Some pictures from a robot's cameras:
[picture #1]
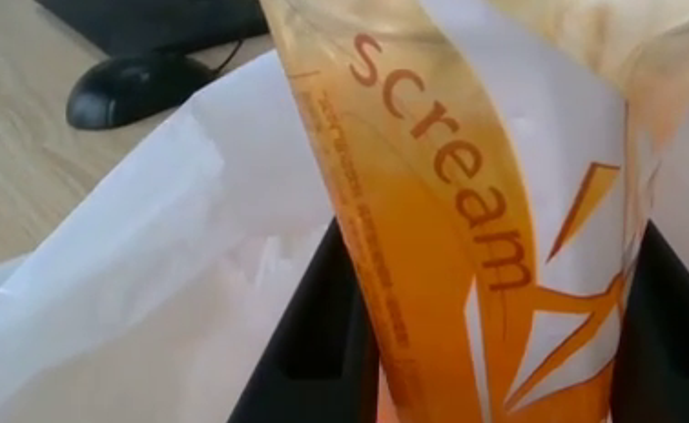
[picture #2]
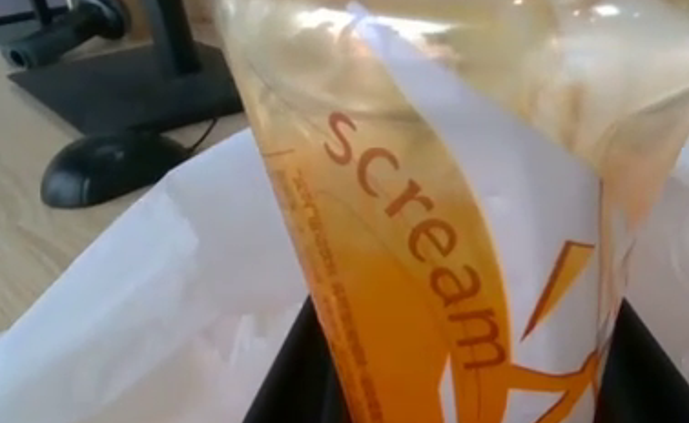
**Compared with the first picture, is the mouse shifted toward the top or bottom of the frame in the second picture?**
bottom

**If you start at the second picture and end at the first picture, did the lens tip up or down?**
down

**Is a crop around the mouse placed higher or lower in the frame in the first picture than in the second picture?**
higher

